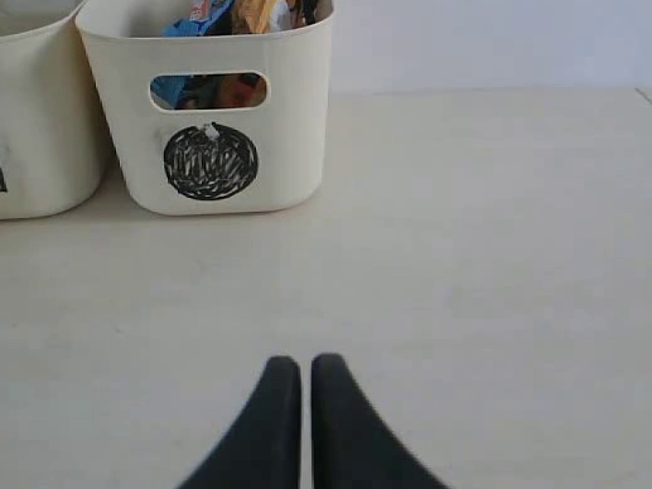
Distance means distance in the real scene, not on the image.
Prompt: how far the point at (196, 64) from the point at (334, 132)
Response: 22.1 cm.

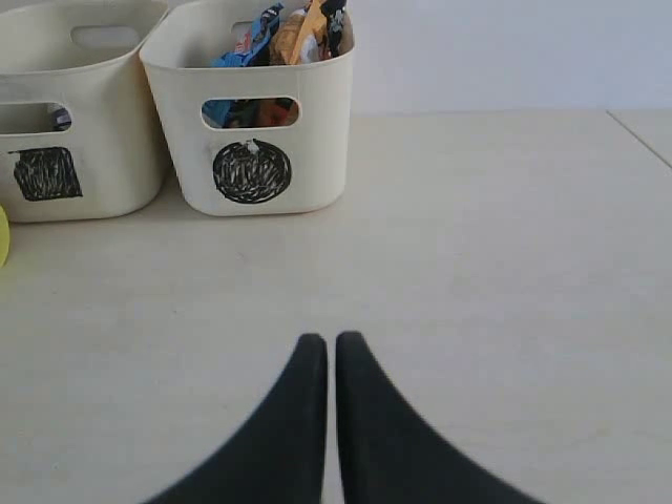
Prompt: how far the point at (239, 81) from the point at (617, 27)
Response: 46.3 cm.

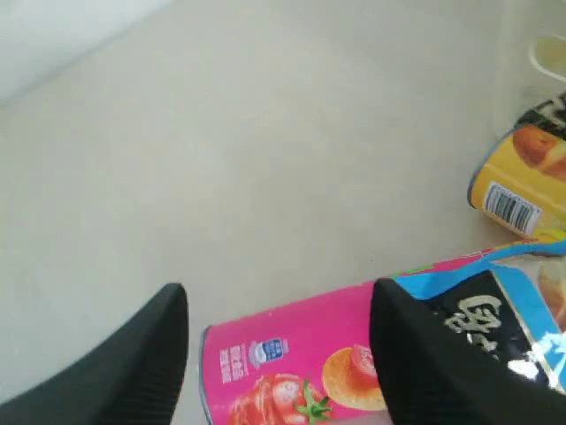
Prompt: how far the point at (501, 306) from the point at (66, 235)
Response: 39.0 cm.

